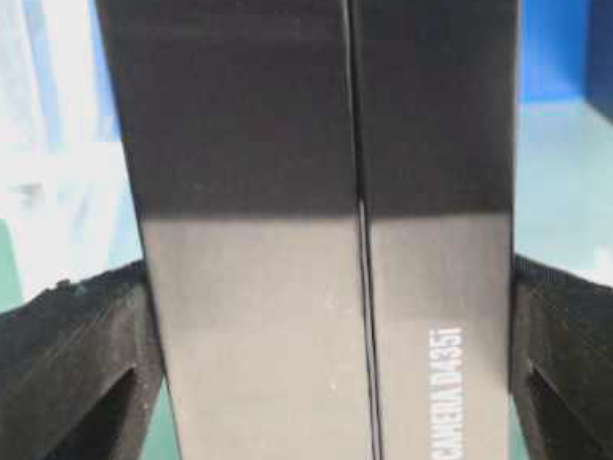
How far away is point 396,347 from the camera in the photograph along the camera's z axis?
0.15m

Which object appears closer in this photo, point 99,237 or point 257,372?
point 257,372

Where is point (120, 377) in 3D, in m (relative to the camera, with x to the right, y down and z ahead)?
(-0.026, 0.020, 0.140)

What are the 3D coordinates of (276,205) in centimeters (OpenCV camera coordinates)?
(-0.4, -0.3, 13.7)

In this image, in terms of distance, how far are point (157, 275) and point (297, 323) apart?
2.1 centimetres

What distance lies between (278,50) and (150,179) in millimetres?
25

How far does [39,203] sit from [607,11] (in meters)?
0.24

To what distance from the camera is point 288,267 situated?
0.465 feet

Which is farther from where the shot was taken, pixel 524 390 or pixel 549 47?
pixel 549 47

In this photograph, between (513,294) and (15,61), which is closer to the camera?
(513,294)

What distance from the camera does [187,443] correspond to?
15.6 centimetres

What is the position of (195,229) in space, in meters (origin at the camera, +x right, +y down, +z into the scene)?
(-0.015, 0.000, 0.139)

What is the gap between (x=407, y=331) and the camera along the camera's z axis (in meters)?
0.15

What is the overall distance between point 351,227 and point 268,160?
0.049ft

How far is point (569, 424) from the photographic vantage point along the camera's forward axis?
0.14 m

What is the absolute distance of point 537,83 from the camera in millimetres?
430

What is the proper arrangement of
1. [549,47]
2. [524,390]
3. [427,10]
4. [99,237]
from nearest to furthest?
1. [427,10]
2. [524,390]
3. [99,237]
4. [549,47]

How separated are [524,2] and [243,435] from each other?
11.93 inches

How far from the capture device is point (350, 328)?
0.15m

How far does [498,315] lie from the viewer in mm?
145

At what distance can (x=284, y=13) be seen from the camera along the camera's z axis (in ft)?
0.40

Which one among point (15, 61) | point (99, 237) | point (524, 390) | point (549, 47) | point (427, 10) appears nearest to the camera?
point (427, 10)
